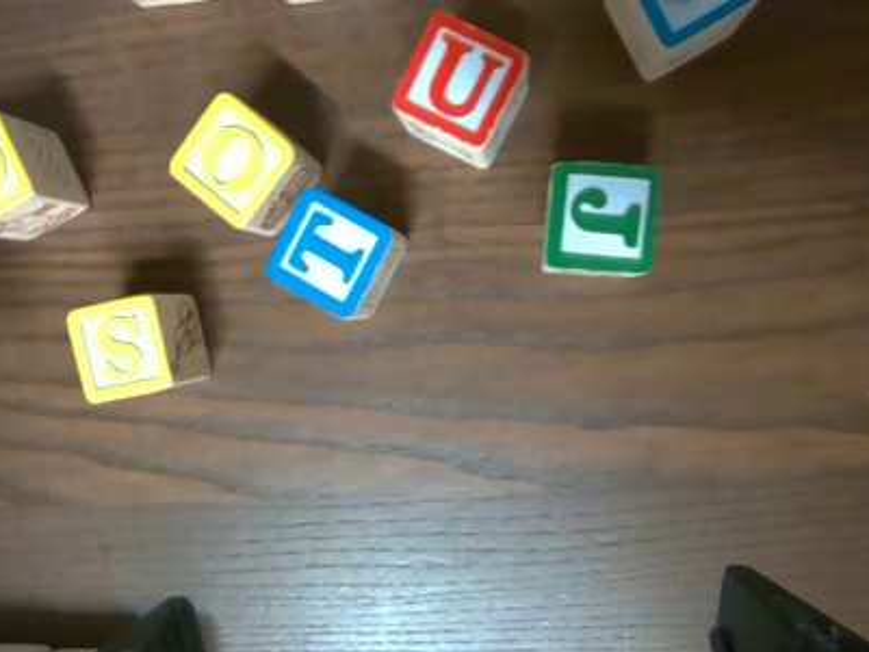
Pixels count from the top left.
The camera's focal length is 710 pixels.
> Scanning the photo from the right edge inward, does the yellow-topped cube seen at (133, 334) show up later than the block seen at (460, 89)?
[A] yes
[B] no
[A]
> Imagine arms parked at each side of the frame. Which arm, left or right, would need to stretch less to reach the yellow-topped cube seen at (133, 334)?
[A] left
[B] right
[A]
